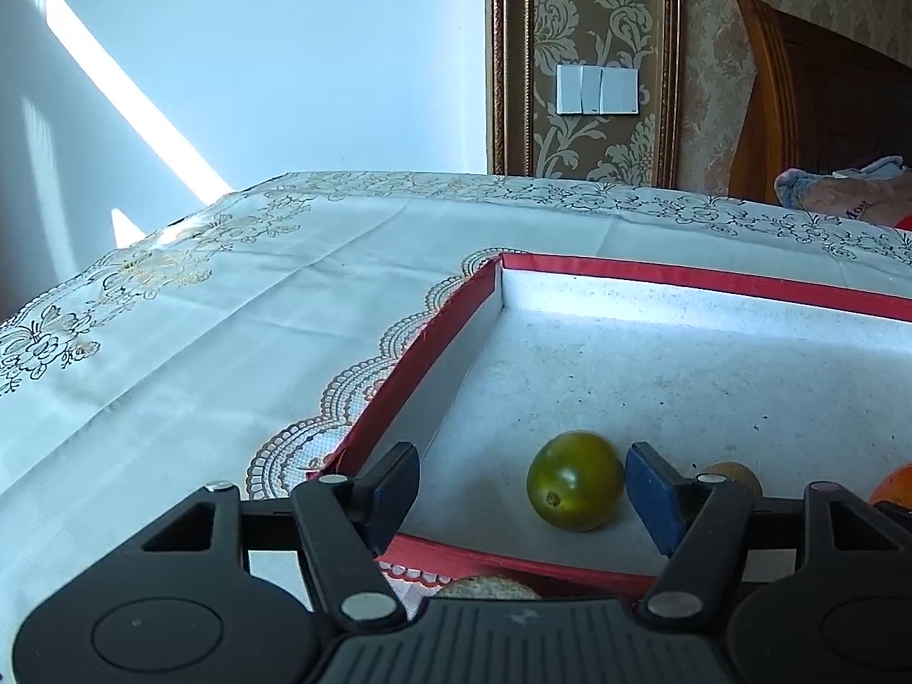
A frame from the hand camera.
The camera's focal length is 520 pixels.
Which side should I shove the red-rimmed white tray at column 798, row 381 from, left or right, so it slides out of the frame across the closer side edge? left
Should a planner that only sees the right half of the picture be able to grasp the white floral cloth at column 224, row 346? no
